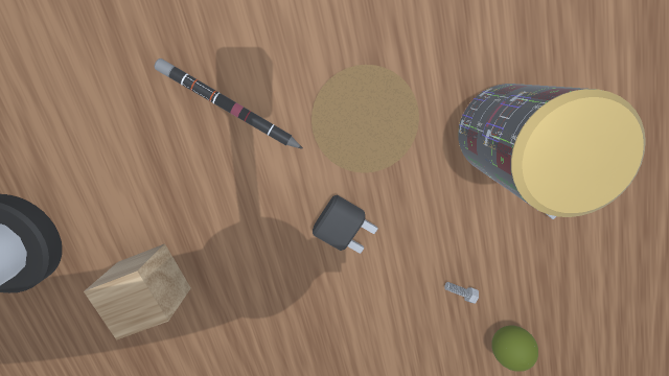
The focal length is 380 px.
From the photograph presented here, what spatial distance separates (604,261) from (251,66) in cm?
36.0

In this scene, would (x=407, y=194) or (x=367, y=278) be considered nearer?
(x=407, y=194)

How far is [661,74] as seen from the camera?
0.303m

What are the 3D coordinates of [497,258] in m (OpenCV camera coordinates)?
(0.150, 0.065, 0.351)

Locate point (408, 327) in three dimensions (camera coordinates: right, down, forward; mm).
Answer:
(73, 137, 374)

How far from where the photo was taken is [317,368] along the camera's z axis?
1.277 ft

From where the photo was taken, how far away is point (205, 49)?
30.0 centimetres

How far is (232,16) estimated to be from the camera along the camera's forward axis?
293 millimetres

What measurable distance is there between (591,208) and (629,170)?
1.11 inches

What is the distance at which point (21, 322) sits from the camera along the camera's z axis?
376mm

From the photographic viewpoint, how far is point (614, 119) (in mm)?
205

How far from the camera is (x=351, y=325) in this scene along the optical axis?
0.374m

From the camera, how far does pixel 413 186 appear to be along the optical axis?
0.332m

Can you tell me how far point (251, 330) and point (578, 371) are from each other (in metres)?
0.335

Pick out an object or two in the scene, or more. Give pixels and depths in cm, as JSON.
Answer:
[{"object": "can", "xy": [554, 144], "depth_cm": 20.9}, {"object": "ball", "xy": [514, 348], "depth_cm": 33.9}, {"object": "charger", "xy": [342, 225], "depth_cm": 31.8}, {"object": "pen", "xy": [225, 102], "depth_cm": 30.3}, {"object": "bolt", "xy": [462, 291], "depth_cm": 35.2}, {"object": "cube", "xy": [139, 291], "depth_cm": 30.7}]

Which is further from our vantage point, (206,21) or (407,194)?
(407,194)

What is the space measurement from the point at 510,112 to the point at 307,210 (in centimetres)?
18.2
